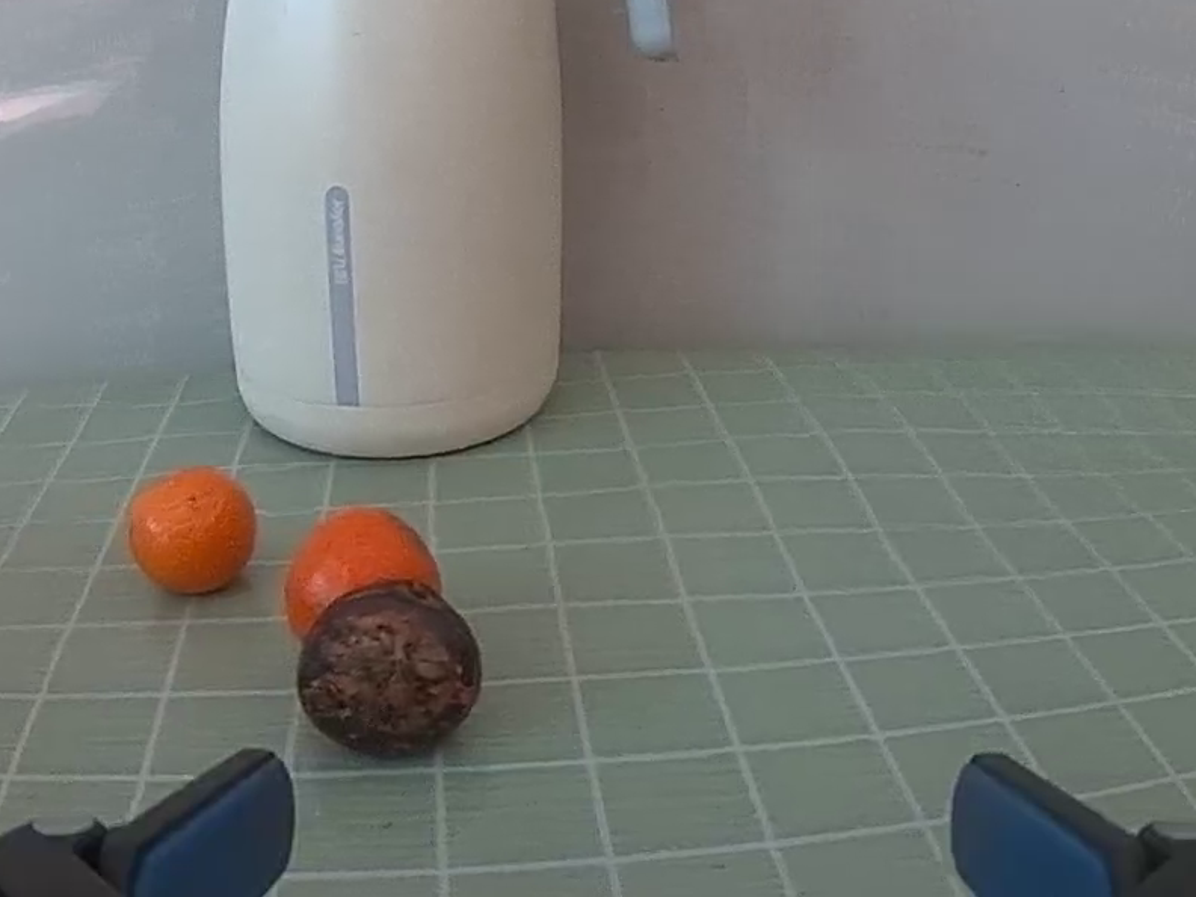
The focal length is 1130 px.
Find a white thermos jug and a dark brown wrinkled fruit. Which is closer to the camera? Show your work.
White thermos jug: pixel (388, 112), depth ≈ 35.4 cm
Dark brown wrinkled fruit: pixel (388, 657), depth ≈ 25.3 cm
Compare the depths: 25.3 < 35.4
Closer: dark brown wrinkled fruit
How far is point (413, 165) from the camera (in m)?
0.36
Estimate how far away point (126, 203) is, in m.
0.47
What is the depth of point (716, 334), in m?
0.54
